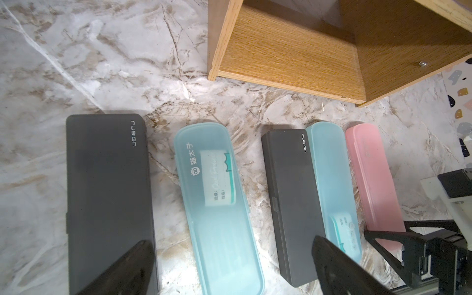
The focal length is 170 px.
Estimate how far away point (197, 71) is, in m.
0.24
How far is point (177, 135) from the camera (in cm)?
20.1
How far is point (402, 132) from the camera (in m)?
0.38
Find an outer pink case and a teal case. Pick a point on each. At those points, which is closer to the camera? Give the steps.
Outer pink case: at (372, 174), depth ≈ 29.7 cm
Teal case: at (215, 202), depth ≈ 20.0 cm
Compare the depths: 20.0 < 29.7
Closer to the camera: teal case
